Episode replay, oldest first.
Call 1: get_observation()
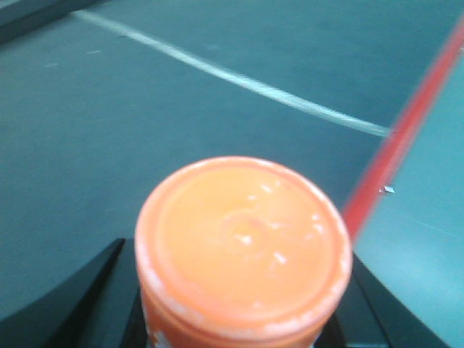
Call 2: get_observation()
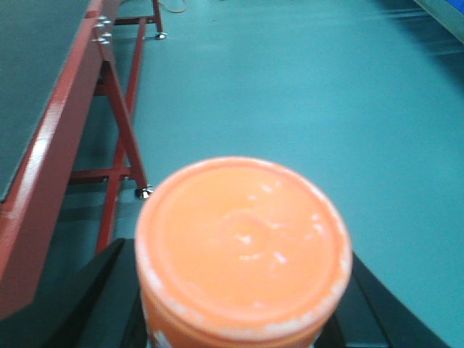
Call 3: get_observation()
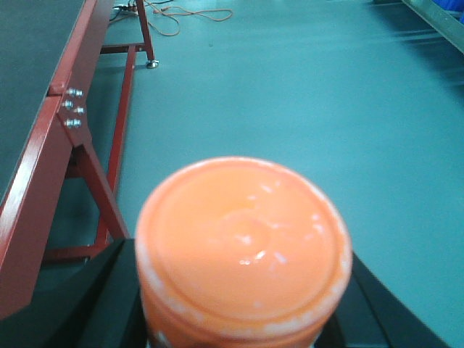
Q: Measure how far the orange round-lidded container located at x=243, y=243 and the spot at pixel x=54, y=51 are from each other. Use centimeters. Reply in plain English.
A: The real-world distance between the orange round-lidded container located at x=243, y=243 and the spot at pixel x=54, y=51 is approximately 89.5 centimetres.
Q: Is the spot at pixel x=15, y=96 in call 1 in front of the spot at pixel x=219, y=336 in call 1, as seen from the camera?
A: No
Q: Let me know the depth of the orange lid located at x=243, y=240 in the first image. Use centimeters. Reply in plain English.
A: The distance from the camera to the orange lid located at x=243, y=240 in the first image comes out to 8.2 centimetres.
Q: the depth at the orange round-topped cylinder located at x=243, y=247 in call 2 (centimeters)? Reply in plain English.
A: In camera coordinates, the orange round-topped cylinder located at x=243, y=247 in call 2 has a depth of 8.5 centimetres.
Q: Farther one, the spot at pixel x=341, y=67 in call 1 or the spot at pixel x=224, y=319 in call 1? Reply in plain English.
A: Comparing how far the spot at pixel x=341, y=67 in call 1 and the spot at pixel x=224, y=319 in call 1 are from the camera, the farther is the spot at pixel x=341, y=67 in call 1.
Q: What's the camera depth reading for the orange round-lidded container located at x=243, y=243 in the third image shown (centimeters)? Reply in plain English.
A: Relative to the camera, the orange round-lidded container located at x=243, y=243 in the third image shown sits at a depth of 8.4 centimetres.
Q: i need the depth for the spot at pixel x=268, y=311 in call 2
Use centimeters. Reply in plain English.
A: By my estimate, the spot at pixel x=268, y=311 in call 2 is 7.5 centimetres from the camera.
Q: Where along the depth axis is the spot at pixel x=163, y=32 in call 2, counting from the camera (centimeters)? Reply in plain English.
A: By my estimate, the spot at pixel x=163, y=32 in call 2 is 246.0 centimetres from the camera.
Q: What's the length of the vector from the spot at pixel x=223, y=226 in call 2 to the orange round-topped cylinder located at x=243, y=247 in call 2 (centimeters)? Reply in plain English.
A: The 3D distance between the spot at pixel x=223, y=226 in call 2 and the orange round-topped cylinder located at x=243, y=247 in call 2 comes to 0.8 centimetres.
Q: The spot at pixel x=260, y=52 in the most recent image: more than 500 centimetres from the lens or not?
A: No
